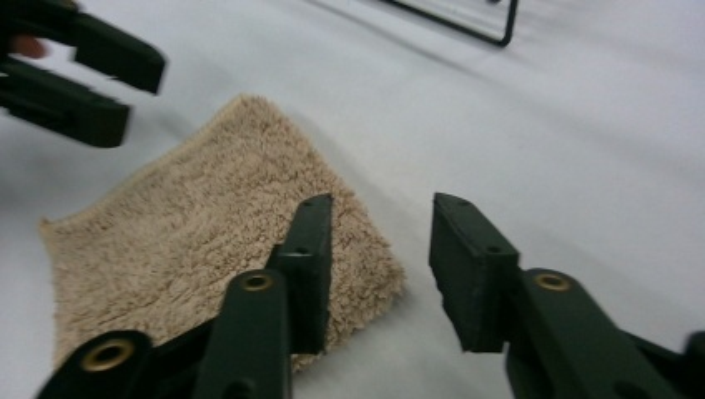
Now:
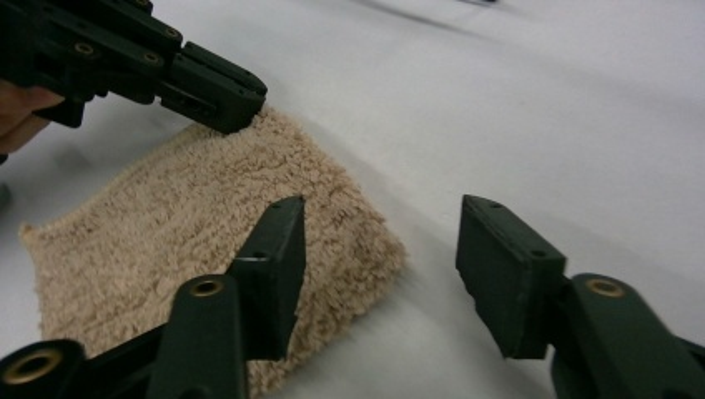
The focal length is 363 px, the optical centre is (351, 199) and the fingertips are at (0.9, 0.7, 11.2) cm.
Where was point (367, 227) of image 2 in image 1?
[372, 251]
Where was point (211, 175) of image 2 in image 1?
[227, 186]
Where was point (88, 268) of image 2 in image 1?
[103, 264]
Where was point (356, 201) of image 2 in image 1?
[364, 225]
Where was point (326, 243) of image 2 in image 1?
[334, 261]
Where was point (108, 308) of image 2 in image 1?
[122, 303]
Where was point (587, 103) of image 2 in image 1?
[581, 151]
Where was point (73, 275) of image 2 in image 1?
[89, 269]
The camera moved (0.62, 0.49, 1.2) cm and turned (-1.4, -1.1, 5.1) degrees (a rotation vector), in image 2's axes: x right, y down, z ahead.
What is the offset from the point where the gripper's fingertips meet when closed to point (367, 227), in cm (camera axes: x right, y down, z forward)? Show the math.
In image 1: (372, 251)
Lens distortion: small
Without the rotation = (372, 251) rotated by (1.4, 1.1, -5.1) degrees = (383, 240)
Parallax in x = 383 − 367 = 16 px
Pixels from centre = 383 − 351 = 32 px
Depth = (focal length × move right − pixels from centre × move ahead) / parallax = (363 × 0.62 − 32 × 1.2) / 16 = (225.06 − 38.4) / 16 = 186.66 / 16 = 11.7 cm
Right of the camera = (x − centre x) × depth / focal length = (367 − 351) × 11.7 / 363 = 0.5 cm
Down from the camera = (y − centre y) × depth / focal length = (227 − 199) × 11.7 / 363 = 0.9 cm
From the fingertips = (right, down, depth) − fingertips = (0.5, 0.9, 11.7) − (0.9, 0.7, 11.2) = (-0.4, 0.2, 0.5) cm
Between the fingers? yes
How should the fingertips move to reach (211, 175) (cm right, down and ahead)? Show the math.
In image 1: (227, 186)
Lens distortion: small
Without the rotation = (227, 186) rotated by (1.4, 1.1, -5.1) degrees = (234, 188)
Parallax in x = 234 − 211 = 23 px
Pixels from centre = 234 − 351 = -117 px
Depth = (focal length × move right − pixels from centre × move ahead) / parallax = (363 × 0.62 − (-117) × 1.2) / 23 = (225.06 − (-140.4)) / 23 = 365.46 / 23 = 15.9 cm
Right of the camera = (x − centre x) × depth / focal length = (211 − 351) × 15.9 / 363 = -6.1 cm
Down from the camera = (y − centre y) × depth / focal length = (175 − 199) × 15.9 / 363 = -1.1 cm
From the fingertips = (right, down, depth) − fingertips = (-6.1, -1.1, 15.9) − (0.9, 0.7, 11.2) = (-7.0, -1.8, 4.7) cm
Between the fingers? no
